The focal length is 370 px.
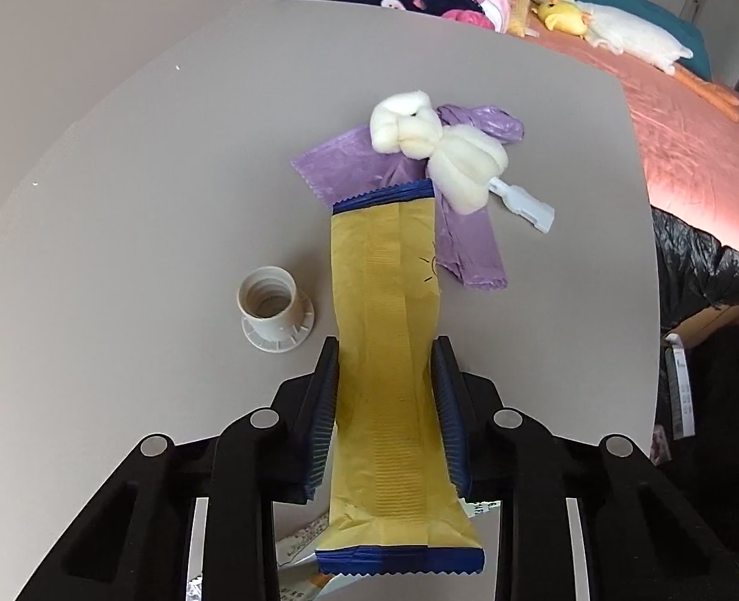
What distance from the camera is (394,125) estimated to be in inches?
6.67

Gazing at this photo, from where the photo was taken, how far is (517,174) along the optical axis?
206 millimetres

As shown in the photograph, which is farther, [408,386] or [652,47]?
[652,47]

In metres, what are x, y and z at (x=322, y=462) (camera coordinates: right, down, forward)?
(-0.011, 0.038, 0.080)

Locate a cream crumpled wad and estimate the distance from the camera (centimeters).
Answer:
(436,144), 16.9 centimeters

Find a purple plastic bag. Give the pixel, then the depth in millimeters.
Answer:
(364, 168), 189 millimeters

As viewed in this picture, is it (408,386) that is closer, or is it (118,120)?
(408,386)

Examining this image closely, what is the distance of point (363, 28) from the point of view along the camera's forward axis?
30.2cm

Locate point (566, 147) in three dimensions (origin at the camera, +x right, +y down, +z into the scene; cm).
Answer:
(14.1, -10.8, 22.2)

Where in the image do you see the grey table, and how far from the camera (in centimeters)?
[119, 186], 20.1 centimeters

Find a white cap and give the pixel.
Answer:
(276,312)

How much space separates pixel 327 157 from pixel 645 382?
21.1cm

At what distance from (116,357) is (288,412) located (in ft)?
0.407

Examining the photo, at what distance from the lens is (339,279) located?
13.0 centimetres

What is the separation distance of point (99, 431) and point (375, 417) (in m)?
0.137

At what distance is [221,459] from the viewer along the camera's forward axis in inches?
2.65

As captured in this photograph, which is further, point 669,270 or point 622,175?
point 669,270

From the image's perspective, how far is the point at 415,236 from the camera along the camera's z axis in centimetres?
14.0

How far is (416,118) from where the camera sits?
0.168 meters

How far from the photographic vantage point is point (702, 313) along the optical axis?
0.370 metres

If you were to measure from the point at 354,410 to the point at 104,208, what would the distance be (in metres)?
0.212
